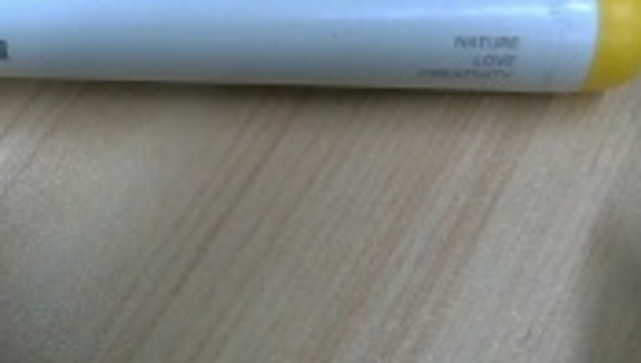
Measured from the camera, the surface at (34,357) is 9.0 centimetres away.
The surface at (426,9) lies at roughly 9.8 centimetres from the camera.
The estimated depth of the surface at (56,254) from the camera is 9.5 centimetres.
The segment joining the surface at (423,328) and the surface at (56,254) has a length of 4.5 centimetres.
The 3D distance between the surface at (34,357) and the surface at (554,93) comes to 7.5 centimetres.
